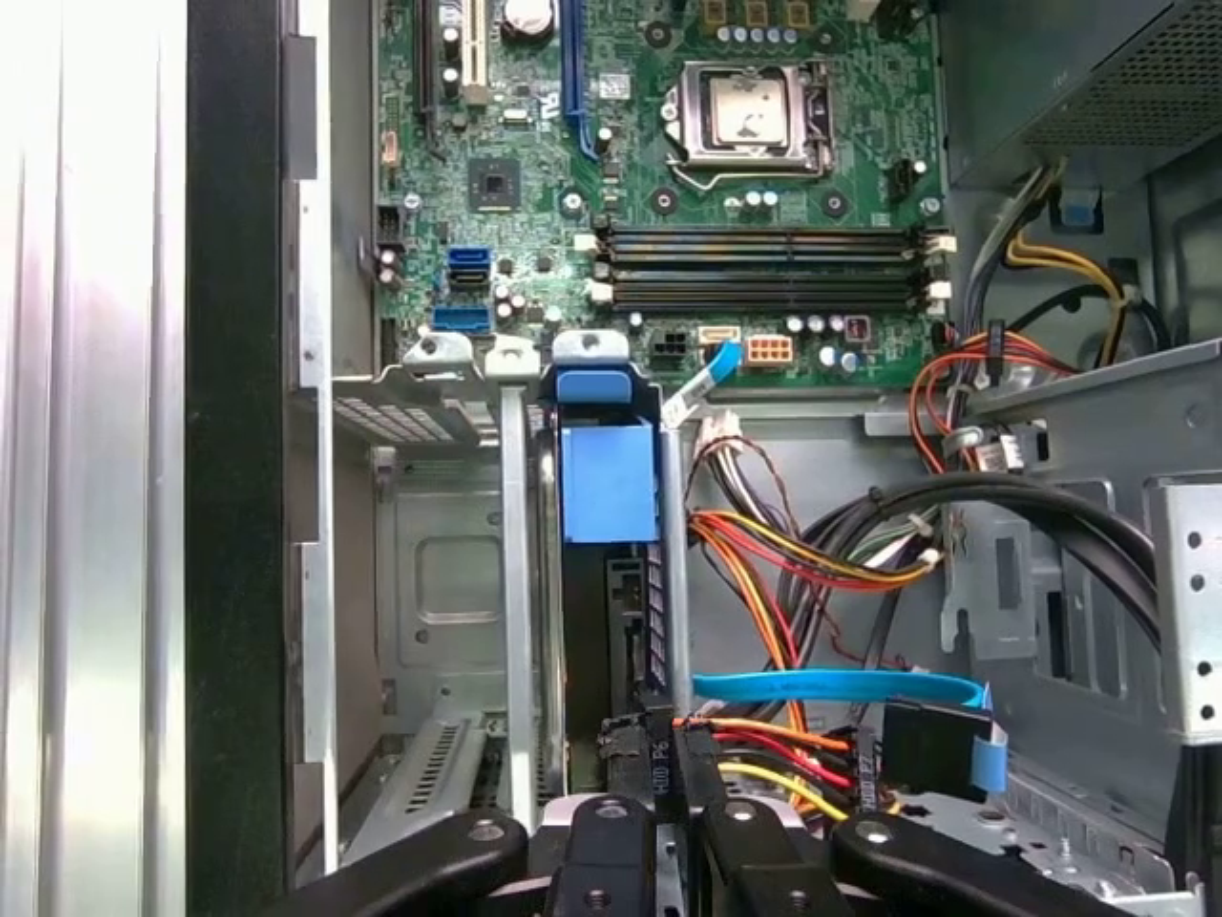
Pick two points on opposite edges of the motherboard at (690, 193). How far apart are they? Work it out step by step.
Actual size ~ 24.8 cm
Opposite edges: (379, 193), (942, 193)
Size in the image = 942 - 379 = 563 px
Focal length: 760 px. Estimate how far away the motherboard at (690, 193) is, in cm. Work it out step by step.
Depth = focal length * actual size / size in the image = 760 * 24.8 / 563 = 33.5 cm
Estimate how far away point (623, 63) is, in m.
0.330
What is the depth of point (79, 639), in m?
0.309
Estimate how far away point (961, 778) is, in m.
0.123
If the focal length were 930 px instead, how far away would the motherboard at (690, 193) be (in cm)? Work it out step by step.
Depth = focal length * actual size / size in the image = 930 * 24.8 / 563 = 41.0 cm
